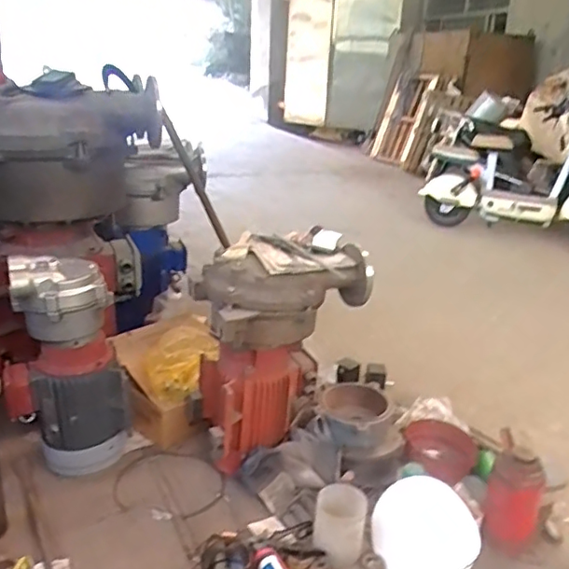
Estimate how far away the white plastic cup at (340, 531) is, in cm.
131.1
